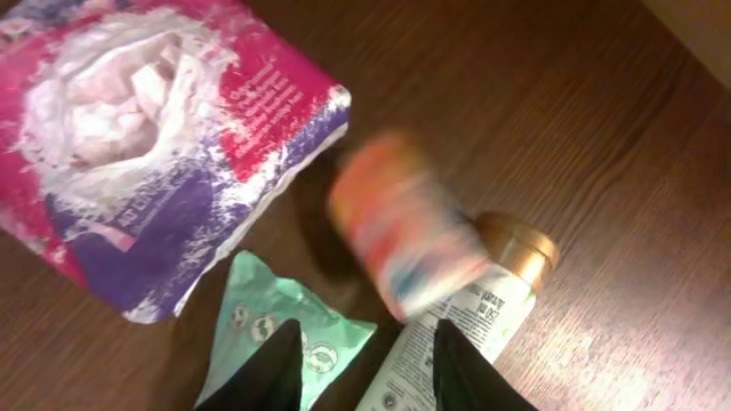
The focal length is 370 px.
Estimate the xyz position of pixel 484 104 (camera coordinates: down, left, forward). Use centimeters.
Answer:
(-6.4, -7.8, 23.6)

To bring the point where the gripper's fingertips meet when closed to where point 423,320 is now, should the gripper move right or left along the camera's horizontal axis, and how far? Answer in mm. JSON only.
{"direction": "right", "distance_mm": 30}

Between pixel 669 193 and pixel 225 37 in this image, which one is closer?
pixel 225 37

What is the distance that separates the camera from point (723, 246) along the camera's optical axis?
0.846 ft

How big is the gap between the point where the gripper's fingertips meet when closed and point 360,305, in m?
0.121

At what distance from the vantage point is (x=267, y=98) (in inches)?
6.13

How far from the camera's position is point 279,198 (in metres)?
0.210

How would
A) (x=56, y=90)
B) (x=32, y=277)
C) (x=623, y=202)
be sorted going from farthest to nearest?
1. (x=623, y=202)
2. (x=32, y=277)
3. (x=56, y=90)

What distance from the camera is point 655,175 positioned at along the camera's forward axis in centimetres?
25.4

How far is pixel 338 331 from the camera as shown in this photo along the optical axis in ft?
0.578

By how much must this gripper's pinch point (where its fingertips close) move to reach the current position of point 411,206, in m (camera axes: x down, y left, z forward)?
(-0.034, -0.022, 0.065)

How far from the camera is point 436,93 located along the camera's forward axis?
0.760ft

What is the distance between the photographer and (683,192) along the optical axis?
25.6cm

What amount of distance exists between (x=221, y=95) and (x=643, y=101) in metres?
0.277

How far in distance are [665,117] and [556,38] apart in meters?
0.097

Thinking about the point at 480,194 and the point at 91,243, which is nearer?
the point at 91,243

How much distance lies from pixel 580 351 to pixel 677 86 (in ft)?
0.656

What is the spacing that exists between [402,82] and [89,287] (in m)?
0.191

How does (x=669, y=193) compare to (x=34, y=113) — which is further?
(x=669, y=193)

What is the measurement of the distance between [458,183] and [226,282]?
5.75 inches

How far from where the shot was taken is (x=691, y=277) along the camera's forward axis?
0.252m

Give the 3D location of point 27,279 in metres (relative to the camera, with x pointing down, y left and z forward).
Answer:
(0.039, 0.173, 0.190)

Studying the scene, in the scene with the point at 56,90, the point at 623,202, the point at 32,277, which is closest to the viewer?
the point at 56,90

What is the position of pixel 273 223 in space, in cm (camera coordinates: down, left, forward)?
(1.1, 5.0, 20.9)

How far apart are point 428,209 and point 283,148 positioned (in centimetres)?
6.7

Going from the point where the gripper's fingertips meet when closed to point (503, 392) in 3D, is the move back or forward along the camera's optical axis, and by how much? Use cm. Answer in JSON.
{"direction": "back", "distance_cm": 3.4}

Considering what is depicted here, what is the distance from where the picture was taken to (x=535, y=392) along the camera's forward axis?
0.746 ft
